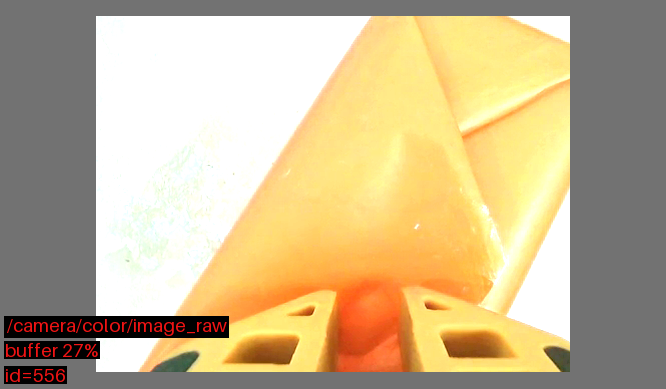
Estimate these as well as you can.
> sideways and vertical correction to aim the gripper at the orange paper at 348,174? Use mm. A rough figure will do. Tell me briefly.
Go 5mm to the left and 28mm up.
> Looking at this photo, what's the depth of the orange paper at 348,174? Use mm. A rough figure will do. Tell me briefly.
The orange paper at 348,174 sits about 95mm away.
